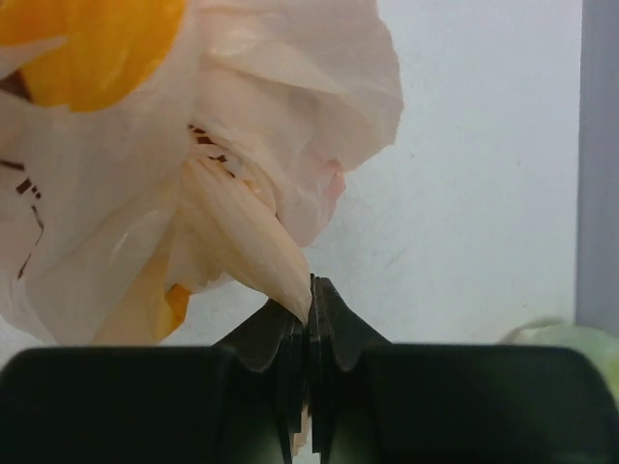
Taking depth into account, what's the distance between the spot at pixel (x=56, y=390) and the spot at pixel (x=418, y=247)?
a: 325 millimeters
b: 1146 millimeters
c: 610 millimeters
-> a
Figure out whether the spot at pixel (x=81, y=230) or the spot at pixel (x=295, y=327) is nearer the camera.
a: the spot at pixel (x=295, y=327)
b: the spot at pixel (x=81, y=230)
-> a
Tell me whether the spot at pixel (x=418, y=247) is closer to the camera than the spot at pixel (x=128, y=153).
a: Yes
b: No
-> b
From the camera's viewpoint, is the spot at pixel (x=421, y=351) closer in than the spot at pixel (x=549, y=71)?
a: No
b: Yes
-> b
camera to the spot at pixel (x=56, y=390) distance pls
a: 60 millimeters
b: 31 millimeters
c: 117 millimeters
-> b
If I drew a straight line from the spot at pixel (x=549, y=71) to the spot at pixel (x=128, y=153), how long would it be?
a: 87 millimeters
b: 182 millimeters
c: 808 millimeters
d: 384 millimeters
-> d
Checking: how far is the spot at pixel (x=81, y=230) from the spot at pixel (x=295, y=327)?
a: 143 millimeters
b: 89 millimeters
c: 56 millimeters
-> b
